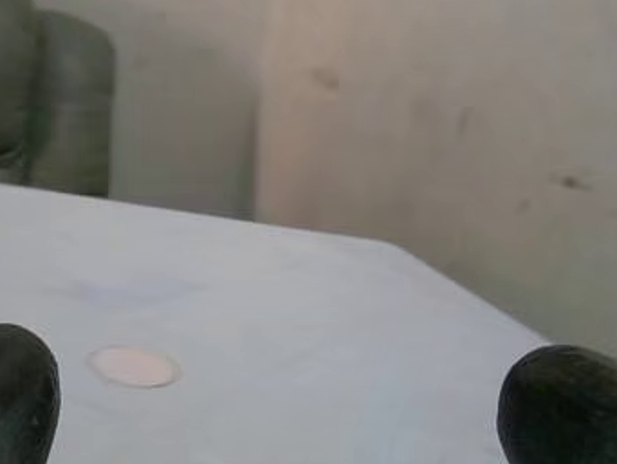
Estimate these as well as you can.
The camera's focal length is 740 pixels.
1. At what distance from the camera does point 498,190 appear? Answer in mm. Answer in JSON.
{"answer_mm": 976}
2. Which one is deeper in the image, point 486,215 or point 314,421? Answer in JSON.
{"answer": "point 486,215"}
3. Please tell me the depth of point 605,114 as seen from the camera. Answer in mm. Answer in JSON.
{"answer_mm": 893}
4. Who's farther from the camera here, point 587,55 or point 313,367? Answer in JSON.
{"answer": "point 587,55"}
